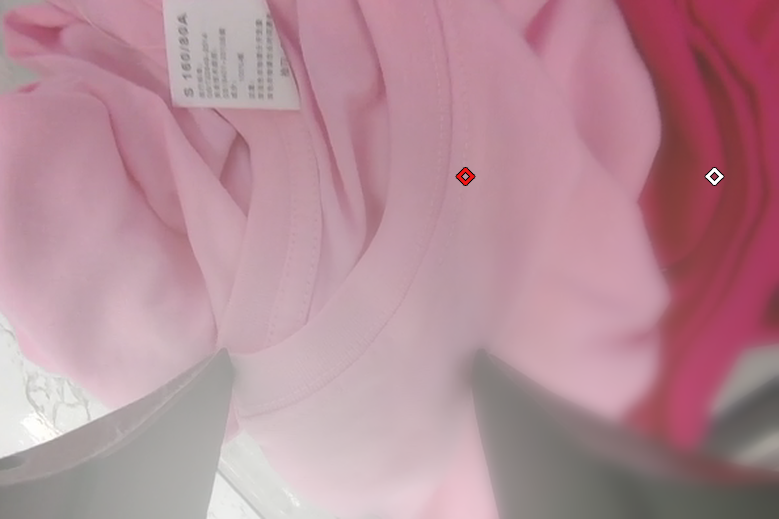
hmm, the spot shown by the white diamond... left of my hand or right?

Right.

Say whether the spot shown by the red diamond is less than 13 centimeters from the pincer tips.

Yes.

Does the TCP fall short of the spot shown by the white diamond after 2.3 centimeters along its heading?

Yes.

